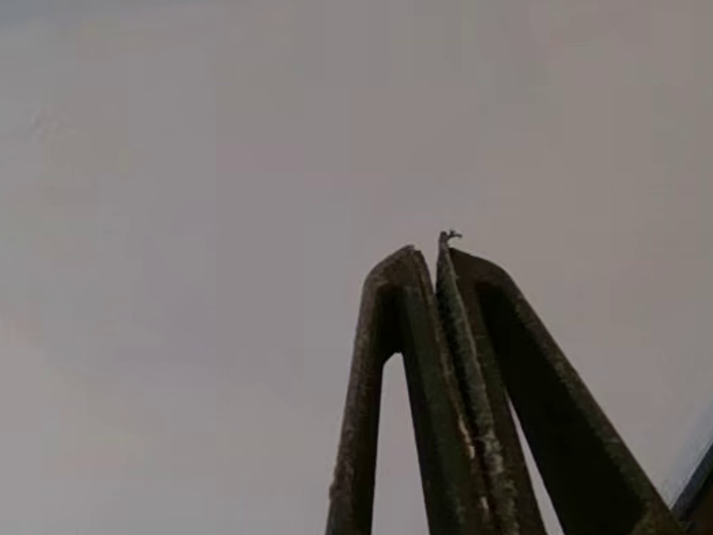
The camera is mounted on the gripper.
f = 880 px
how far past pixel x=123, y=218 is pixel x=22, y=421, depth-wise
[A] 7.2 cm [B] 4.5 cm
B
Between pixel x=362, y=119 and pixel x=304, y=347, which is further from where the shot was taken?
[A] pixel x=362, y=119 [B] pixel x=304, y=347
B
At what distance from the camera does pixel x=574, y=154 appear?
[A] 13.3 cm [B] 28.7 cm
B
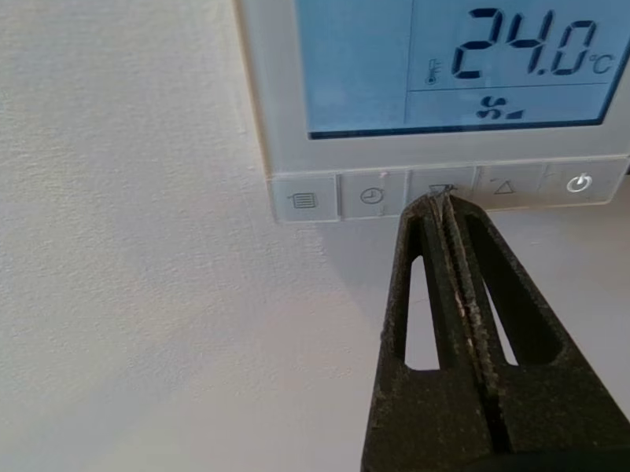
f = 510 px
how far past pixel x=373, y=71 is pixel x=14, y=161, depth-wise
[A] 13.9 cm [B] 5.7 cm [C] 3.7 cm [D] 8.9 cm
C
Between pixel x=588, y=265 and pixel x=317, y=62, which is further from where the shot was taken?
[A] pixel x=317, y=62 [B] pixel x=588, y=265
B
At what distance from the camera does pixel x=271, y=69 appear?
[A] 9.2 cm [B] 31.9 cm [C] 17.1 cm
A
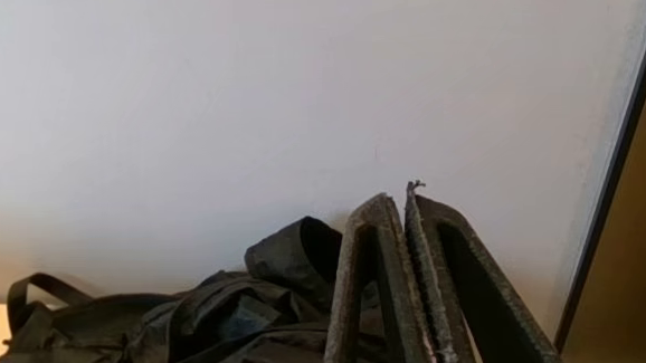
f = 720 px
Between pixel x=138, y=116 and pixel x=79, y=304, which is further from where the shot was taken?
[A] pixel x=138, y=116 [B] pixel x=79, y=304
B
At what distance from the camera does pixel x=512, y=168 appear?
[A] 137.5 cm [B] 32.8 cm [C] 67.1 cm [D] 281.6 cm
C
